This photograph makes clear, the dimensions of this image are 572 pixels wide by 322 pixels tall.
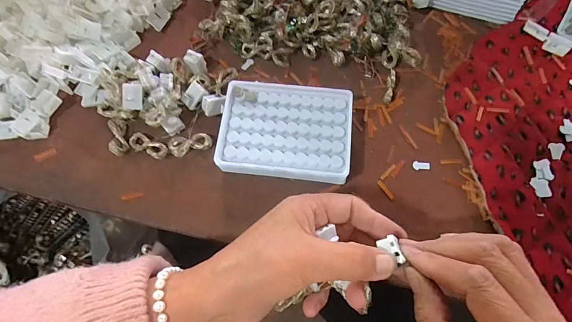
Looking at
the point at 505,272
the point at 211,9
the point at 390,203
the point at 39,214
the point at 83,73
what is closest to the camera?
the point at 505,272

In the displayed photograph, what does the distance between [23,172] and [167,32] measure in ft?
0.76

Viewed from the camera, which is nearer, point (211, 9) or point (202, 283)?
point (202, 283)

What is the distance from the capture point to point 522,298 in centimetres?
18.7

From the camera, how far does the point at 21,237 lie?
0.65 meters

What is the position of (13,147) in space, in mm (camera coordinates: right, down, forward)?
(-303, -15, 373)

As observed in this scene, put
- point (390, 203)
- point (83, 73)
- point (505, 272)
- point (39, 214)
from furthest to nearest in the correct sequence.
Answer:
point (39, 214) > point (83, 73) > point (390, 203) > point (505, 272)

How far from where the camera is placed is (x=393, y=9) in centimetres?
41.7

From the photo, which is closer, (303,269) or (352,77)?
(303,269)

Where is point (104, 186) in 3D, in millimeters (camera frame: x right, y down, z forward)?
(-189, 27, 351)

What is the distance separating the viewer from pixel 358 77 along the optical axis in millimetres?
401

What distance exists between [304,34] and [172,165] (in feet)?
0.70

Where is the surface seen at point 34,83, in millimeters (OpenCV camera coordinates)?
(-294, -90, 392)

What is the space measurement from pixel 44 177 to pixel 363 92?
36.2cm

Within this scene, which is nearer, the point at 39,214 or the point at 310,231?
the point at 310,231

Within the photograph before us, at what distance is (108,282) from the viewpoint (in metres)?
0.23

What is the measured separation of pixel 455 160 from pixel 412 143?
0.155ft

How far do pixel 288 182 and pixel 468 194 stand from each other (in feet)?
0.61

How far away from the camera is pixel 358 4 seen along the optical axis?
0.40m

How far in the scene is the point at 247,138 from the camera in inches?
13.33

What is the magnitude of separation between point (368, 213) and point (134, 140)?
0.861ft

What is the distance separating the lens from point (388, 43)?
0.40 metres

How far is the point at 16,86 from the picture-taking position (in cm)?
38.8
